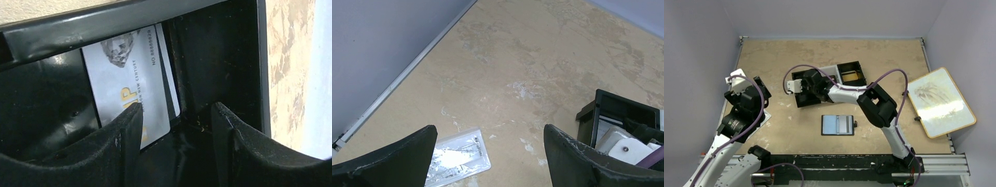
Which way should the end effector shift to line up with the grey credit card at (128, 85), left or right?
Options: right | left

left

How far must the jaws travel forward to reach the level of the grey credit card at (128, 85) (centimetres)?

2.4 cm

